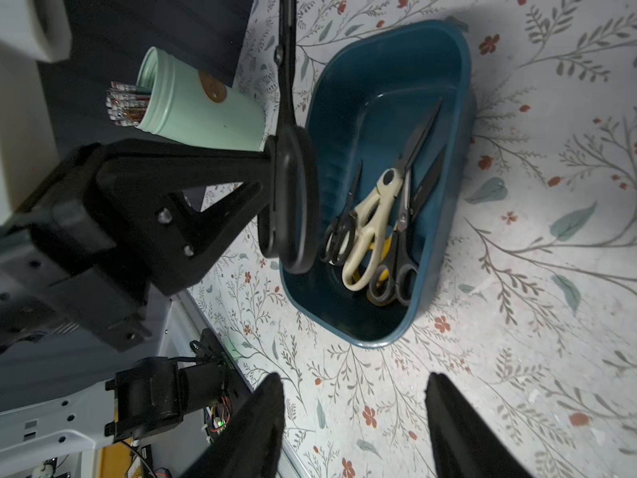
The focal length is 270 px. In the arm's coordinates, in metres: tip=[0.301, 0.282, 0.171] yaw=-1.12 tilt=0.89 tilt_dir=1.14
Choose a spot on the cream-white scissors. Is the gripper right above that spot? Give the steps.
Cream-white scissors: pixel (379, 201)
Where the gripper would land: (481, 330)
Offset right in the picture ~ -0.092 m
Offset up in the picture ~ 0.116 m
Picture right, in the arm's axes = (cos(yaw), sin(yaw)) = (cos(-1.12), sin(-1.12)) = (0.436, -0.900)
Picture up, in the arm's axes = (-sin(yaw), cos(yaw)) = (0.900, 0.436)
Move = offset right * picture right + offset up * picture up = -0.092 * (0.436, -0.900) + 0.116 * (0.900, 0.436) = (0.064, 0.133) m
Target = tip + move = (0.301, 0.282) + (0.064, 0.133) = (0.365, 0.415) m
Distance to move = sqrt(0.064**2 + 0.133**2) = 0.148 m
Lined up (within 0.02 m)? 0.148 >= 0.02, so no
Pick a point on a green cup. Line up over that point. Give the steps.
Green cup: pixel (199, 113)
Where the gripper would land: (481, 330)
Offset right in the picture ~ -0.333 m
Offset up in the picture ~ 0.257 m
Picture right, in the arm's axes = (cos(yaw), sin(yaw)) = (cos(-1.12), sin(-1.12)) = (0.436, -0.900)
Picture up, in the arm's axes = (-sin(yaw), cos(yaw)) = (0.900, 0.436)
Move = offset right * picture right + offset up * picture up = -0.333 * (0.436, -0.900) + 0.257 * (0.900, 0.436) = (0.086, 0.412) m
Target = tip + move = (0.301, 0.282) + (0.086, 0.412) = (0.387, 0.694) m
Distance to move = sqrt(0.086**2 + 0.412**2) = 0.421 m
Lined up before the move (within 0.02 m)? 0.421 >= 0.02, so no
